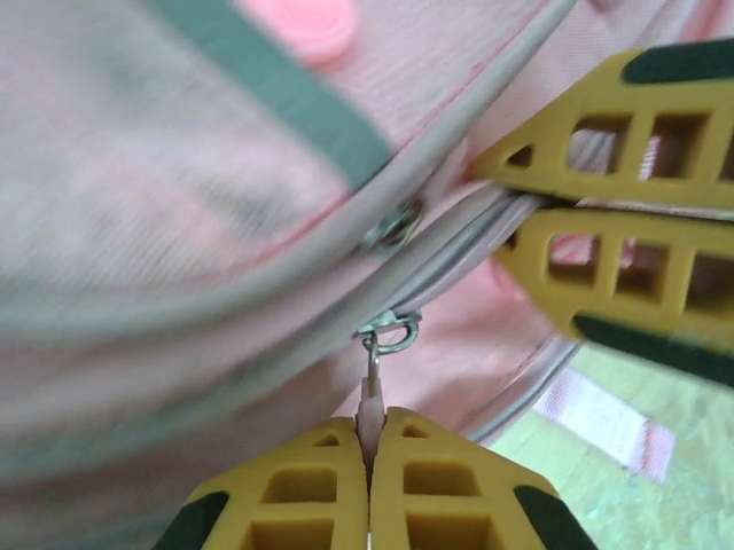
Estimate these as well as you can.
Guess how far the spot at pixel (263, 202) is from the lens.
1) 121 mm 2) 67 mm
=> 1
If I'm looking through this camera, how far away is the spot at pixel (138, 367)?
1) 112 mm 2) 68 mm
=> 1
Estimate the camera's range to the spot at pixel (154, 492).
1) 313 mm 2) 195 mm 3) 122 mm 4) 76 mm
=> 3
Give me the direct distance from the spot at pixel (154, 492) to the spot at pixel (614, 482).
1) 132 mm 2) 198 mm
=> 2
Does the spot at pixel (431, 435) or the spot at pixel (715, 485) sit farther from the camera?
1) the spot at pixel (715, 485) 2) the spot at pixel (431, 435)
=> 1
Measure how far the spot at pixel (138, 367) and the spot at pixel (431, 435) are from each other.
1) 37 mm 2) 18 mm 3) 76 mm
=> 3
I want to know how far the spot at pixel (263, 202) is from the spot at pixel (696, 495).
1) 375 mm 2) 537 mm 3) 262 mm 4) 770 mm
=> 3
